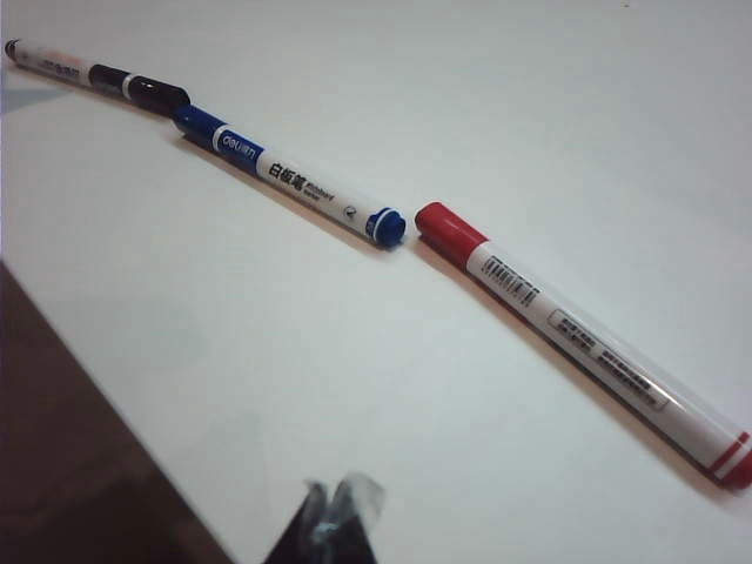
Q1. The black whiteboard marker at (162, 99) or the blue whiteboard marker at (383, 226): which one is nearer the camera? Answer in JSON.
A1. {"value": "blue whiteboard marker"}

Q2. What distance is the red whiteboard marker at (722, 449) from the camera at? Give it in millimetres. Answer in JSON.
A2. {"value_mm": 157}

